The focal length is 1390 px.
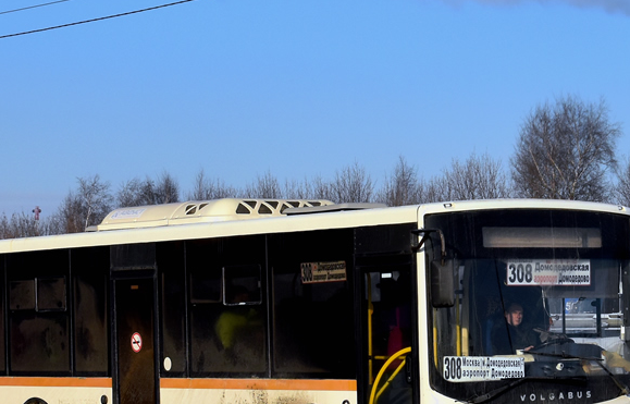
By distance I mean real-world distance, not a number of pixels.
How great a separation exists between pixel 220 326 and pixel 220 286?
1.27 feet

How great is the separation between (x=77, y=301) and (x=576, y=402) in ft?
20.2

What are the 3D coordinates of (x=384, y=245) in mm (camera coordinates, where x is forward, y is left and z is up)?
(12131, -607, -379)

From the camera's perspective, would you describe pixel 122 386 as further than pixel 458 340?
Yes

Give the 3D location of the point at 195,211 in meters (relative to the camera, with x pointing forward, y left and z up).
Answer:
(14.88, 1.27, -0.10)

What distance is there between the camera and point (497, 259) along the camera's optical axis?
11.7 metres

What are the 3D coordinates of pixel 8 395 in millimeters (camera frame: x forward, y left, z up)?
(16426, 3574, -2258)

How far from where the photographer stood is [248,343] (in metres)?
13.5

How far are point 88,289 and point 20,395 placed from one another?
1762 millimetres

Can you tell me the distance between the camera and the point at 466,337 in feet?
37.9

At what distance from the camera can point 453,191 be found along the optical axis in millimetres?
75965

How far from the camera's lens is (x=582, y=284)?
12174 mm

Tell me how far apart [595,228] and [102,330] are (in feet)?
18.5

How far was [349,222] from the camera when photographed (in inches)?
493

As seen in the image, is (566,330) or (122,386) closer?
(566,330)

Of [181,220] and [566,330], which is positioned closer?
[566,330]

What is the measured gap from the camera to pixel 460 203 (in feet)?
38.2

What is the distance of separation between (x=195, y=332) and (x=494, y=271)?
145 inches

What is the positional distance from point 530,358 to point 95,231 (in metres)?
6.01

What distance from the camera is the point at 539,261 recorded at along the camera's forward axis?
39.2 ft

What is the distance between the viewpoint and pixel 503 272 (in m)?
11.8
